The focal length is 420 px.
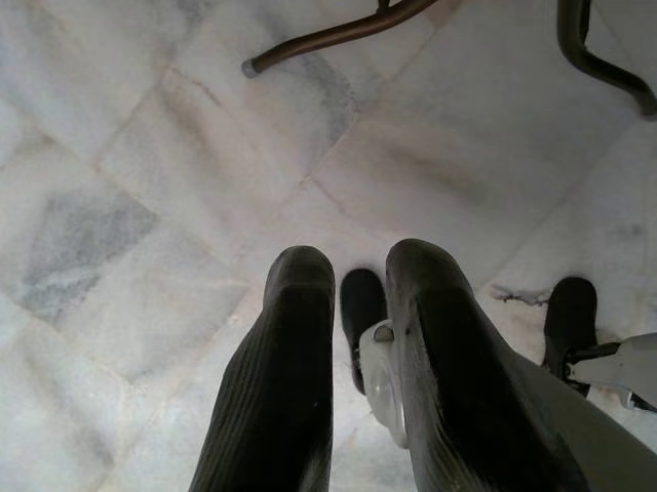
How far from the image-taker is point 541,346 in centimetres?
64.6

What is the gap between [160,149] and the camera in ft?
2.147

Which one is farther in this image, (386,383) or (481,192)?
(481,192)

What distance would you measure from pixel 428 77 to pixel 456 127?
0.088 meters

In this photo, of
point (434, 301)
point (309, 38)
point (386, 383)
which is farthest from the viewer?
point (309, 38)

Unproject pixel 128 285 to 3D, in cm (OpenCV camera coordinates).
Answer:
(-32.1, 6.4, 65.9)

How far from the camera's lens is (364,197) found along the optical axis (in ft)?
2.145

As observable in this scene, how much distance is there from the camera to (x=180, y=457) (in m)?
0.665

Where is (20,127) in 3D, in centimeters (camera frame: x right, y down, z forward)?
(-47.7, -17.9, 63.6)

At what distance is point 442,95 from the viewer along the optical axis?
644 mm

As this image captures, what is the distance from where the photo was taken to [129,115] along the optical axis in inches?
25.87

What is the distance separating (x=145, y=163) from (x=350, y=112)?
0.331 metres

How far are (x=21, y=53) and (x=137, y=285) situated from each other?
0.383m

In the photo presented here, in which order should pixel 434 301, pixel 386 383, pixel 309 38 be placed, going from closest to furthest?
pixel 434 301
pixel 386 383
pixel 309 38

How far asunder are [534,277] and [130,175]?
65.0 centimetres

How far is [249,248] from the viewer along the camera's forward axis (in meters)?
0.655

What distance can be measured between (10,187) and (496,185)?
747mm

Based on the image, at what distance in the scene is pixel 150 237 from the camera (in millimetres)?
656

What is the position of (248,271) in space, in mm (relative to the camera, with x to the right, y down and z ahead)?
(-130, 41, 656)

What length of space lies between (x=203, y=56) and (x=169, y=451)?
625 millimetres

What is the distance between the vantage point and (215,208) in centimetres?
65.4

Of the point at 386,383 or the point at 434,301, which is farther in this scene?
the point at 386,383

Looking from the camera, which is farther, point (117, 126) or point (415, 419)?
point (117, 126)
